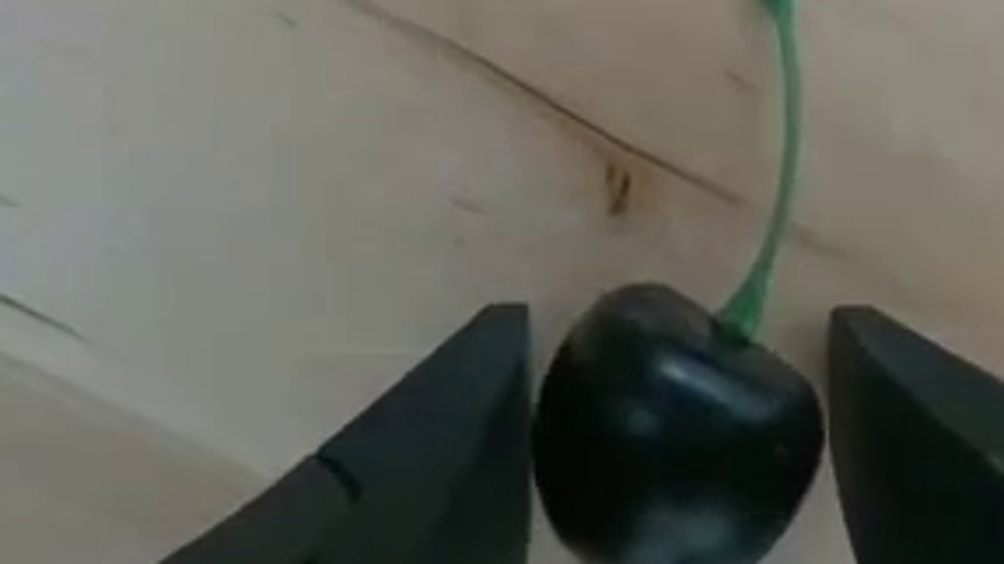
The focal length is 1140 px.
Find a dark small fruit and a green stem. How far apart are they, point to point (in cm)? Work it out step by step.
Dark small fruit: pixel (680, 415), depth ≈ 9.3 cm
Green stem: pixel (750, 303), depth ≈ 10.8 cm
Offset across the image ≈ 1.1 cm
Depth offset = 10.8 - 9.3 = 1.5 cm
Distance = √(offset across the image² + depth offset²) = √(1.1² + 1.5²) = 1.9 cm
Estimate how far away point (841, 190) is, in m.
0.108
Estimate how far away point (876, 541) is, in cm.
9.4
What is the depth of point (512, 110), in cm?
10.7
